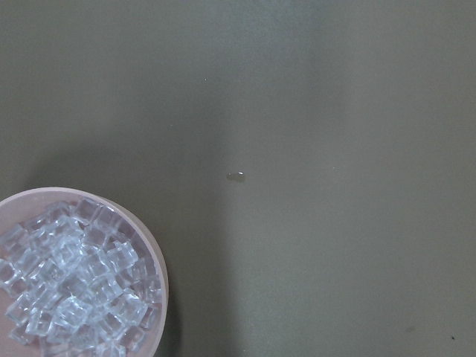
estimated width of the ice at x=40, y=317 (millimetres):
21
